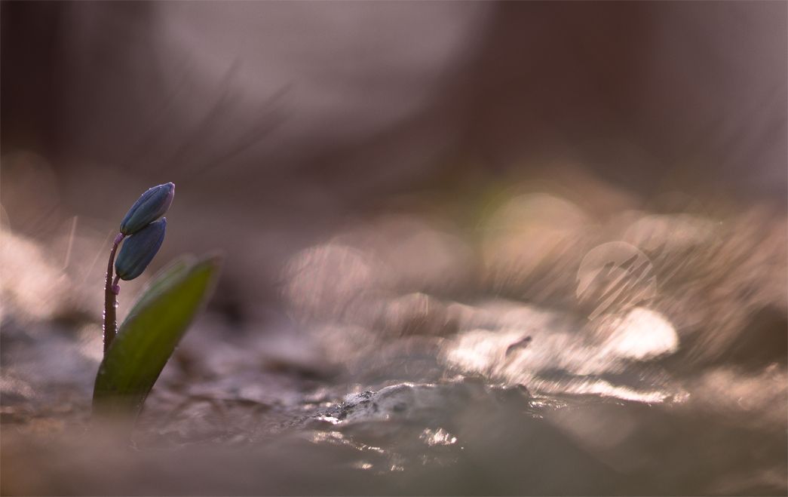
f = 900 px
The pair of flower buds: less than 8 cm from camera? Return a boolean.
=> False
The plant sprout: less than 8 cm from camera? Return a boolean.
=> False
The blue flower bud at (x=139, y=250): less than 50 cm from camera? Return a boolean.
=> True
